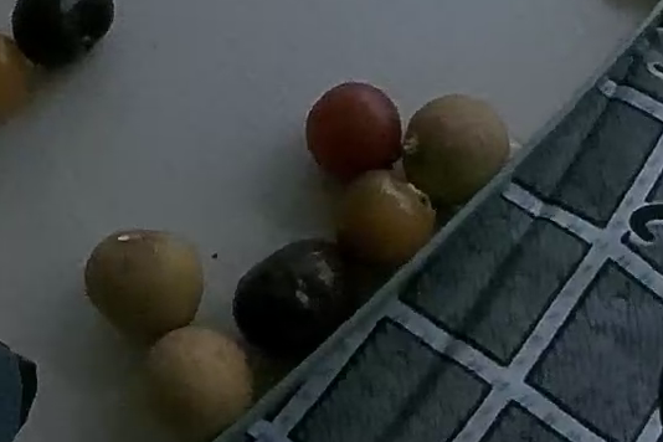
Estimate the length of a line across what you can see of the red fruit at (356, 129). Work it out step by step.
Real size ≈ 2.3 cm
Endpoints: (306, 146), (400, 115)
Apparent size = √((400 − 306)² + (146 − 115)²) = 99 px
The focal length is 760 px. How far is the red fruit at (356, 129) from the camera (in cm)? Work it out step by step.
Distance from the camera = focal length × real size ÷ apparent size = 760 × 2.3 ÷ 99 = 17.7 cm
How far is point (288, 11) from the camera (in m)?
0.213
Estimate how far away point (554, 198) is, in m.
0.189
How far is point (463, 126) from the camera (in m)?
0.172
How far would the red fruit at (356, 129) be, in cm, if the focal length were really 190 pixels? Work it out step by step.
Distance from the camera = focal length × real size ÷ apparent size = 190 × 2.3 ÷ 99 = 4.4 cm
